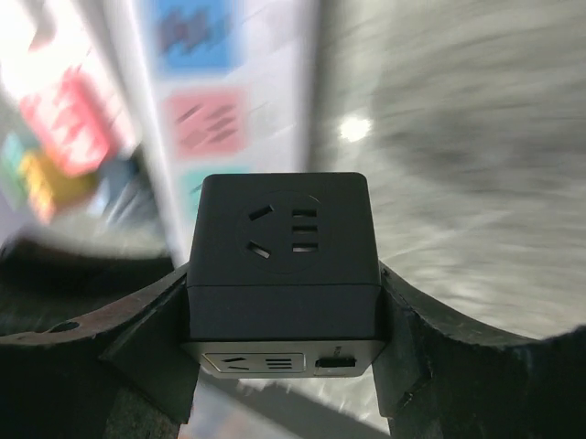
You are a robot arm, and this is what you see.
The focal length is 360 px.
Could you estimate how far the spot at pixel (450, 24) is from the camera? It's about 5.7 in away.
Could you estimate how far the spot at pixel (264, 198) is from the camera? It's about 4.8 in away.
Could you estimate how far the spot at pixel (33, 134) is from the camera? It's about 11.0 in away.
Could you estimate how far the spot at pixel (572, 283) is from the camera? It's about 6.8 in away.
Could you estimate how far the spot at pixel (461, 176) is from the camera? It's about 6.9 in away.
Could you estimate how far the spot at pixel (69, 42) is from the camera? It's about 9.4 in away.
